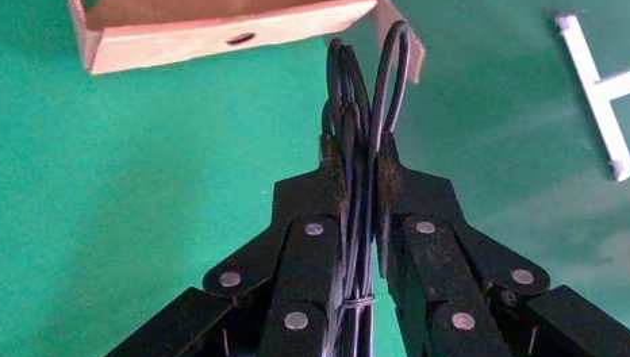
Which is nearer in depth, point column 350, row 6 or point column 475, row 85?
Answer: point column 350, row 6
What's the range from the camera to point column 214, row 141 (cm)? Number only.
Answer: 35.7
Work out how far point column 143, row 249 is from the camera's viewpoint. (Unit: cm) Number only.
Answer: 32.8
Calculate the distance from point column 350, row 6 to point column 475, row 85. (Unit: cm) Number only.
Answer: 14.2
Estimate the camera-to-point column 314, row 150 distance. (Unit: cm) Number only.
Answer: 38.5
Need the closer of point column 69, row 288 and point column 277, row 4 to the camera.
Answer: point column 69, row 288
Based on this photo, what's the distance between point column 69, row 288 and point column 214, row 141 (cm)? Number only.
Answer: 11.4
